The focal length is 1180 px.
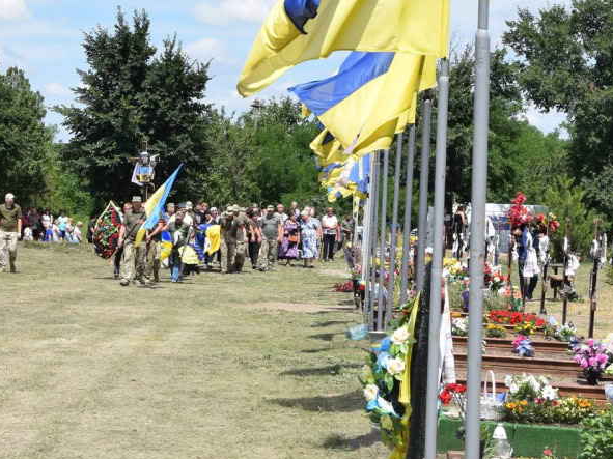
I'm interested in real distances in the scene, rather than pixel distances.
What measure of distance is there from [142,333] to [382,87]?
341 inches

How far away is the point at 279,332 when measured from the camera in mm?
18870

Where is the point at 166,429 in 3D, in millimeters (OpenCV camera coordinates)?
(-1250, 1781, 10514)

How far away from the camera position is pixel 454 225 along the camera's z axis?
119 ft

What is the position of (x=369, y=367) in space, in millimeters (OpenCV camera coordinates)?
(486, 1068, 9250)

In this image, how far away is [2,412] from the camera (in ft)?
35.4

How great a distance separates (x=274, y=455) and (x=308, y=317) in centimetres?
1188

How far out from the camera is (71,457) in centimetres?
919

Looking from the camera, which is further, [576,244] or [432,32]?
[576,244]

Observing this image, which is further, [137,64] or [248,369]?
[137,64]

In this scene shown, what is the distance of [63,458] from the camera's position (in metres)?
9.14

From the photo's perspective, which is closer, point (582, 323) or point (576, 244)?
point (582, 323)

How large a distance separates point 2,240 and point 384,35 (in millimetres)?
23846

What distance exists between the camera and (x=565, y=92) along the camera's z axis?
2572 inches

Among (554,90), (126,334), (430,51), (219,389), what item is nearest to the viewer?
(430,51)

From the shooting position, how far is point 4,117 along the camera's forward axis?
5152cm

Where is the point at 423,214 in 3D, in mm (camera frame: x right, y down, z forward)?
(1026, -131, 10455)

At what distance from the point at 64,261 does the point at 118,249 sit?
8.17 metres

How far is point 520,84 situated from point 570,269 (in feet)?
138

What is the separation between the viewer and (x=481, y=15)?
4.99m

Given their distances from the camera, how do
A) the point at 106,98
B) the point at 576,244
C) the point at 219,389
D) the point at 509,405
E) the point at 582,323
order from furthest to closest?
the point at 106,98
the point at 576,244
the point at 582,323
the point at 219,389
the point at 509,405

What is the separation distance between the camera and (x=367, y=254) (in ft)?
63.7

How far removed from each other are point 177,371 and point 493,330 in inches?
182
